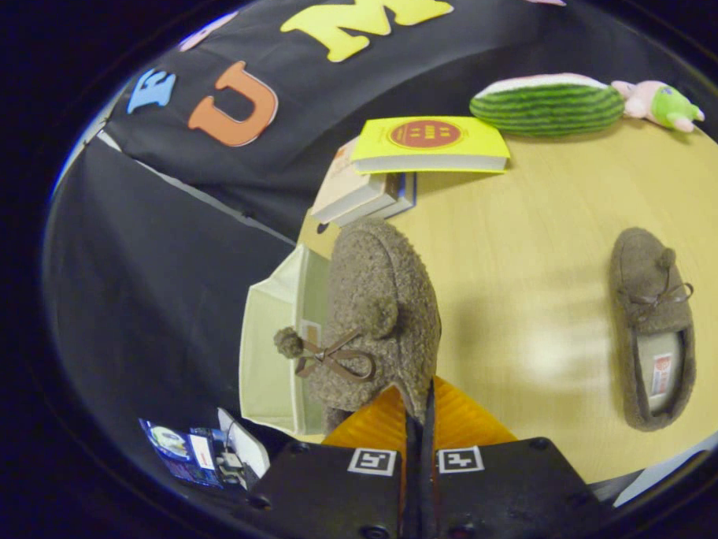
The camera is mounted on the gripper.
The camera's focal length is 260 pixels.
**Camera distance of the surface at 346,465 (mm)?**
Roughly 59mm.

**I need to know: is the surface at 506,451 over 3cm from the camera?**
yes

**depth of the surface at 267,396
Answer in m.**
Approximately 0.376m.

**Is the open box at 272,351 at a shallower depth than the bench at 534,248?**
no

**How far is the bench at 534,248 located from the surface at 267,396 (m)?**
They're about 0.490m apart.

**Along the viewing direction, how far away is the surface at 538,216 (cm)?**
That's 28.8cm.

